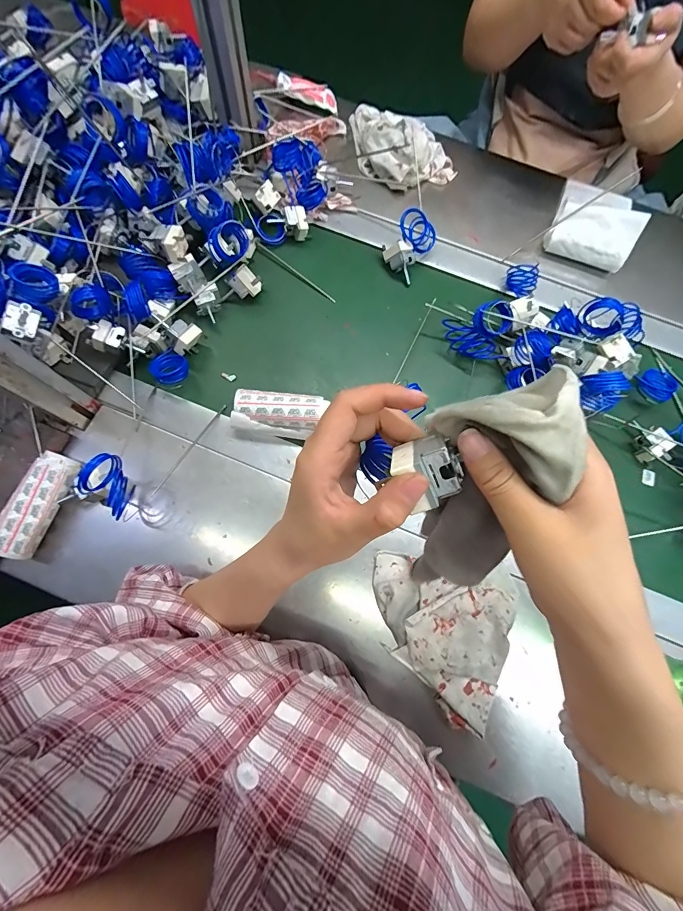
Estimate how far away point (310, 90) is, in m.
0.614
